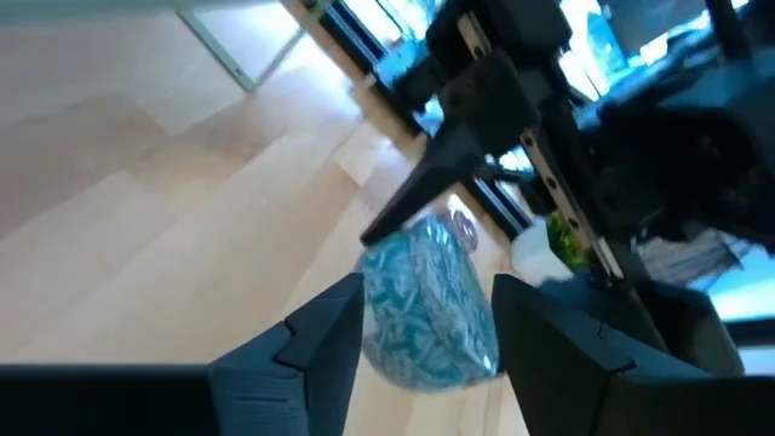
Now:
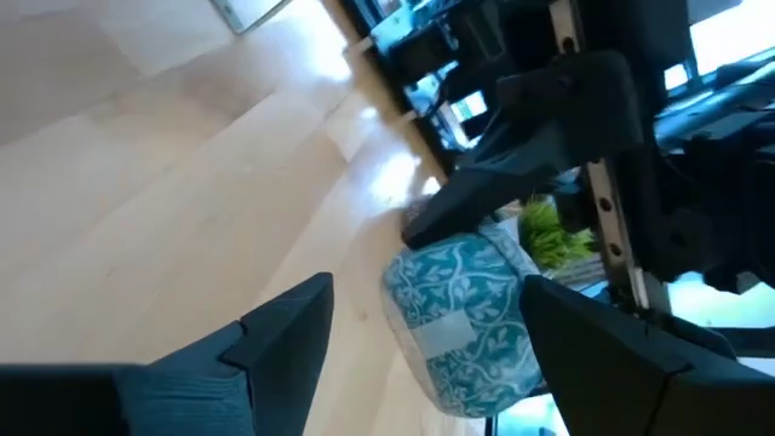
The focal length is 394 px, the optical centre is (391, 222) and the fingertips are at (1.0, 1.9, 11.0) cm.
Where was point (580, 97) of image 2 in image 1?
[485, 93]
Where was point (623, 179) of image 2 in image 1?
[558, 156]
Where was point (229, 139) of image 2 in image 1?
[245, 178]
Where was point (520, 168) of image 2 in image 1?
[448, 161]
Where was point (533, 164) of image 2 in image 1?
[457, 155]
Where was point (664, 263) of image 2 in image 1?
[614, 227]
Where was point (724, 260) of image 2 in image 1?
[661, 210]
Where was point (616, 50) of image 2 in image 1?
[500, 48]
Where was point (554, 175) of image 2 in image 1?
[481, 162]
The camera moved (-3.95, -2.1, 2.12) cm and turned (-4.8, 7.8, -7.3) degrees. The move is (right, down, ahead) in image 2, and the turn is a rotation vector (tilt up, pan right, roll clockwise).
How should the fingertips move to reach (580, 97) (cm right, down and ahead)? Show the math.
Same point in image 1: (485, 93)
Lens distortion: small
Corrected for the turn = (485, 93) rotated by (4.8, -7.8, 7.3) degrees = (449, 69)
Disparity in x = 449 - 580 = -131 px
Pixels from centre = 449 - 391 = 58 px
Depth = (focal length * move right - pixels from centre * move ahead) / disparity = (394 * (-3.95) - 58 * 2.12) / (-131) = (-1556.3 - 122.96) / (-131) = -1679.26 / (-131) = 12.8 cm
Right of the camera = (x - centre x) * depth / focal length = (580 - 391) * 12.8 / 394 = 6.1 cm
Down from the camera = (y - centre y) * depth / focal length = (97 - 222) * 12.8 / 394 = -4.1 cm
Offset = (right, down, depth) - fingertips = (6.1, -4.1, 12.8) - (1.0, 1.9, 11.0) = (5.1, -6.0, 1.8) cm
Would closing now pinch that exact spot? no
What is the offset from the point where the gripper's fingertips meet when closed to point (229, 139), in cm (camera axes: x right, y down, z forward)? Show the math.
Same point in image 1: (245, 178)
Lens distortion: small
Corrected for the turn = (245, 178) rotated by (4.8, -7.8, 7.3) degrees = (187, 117)
Disparity in x = 187 - 229 = -42 px
Pixels from centre = 187 - 391 = -204 px
Depth = (focal length * move right - pixels from centre * move ahead) / disparity = (394 * (-3.95) - (-204) * 2.12) / (-42) = (-1556.3 - (-432.48)) / (-42) = -1123.82 / (-42) = 26.8 cm
Right of the camera = (x - centre x) * depth / focal length = (229 - 391) * 26.8 / 394 = -11.0 cm
Down from the camera = (y - centre y) * depth / focal length = (139 - 222) * 26.8 / 394 = -5.6 cm
Offset = (right, down, depth) - fingertips = (-11.0, -5.6, 26.8) - (1.0, 1.9, 11.0) = (-12.0, -7.5, 15.8) cm
Would closing now pinch that exact spot? no
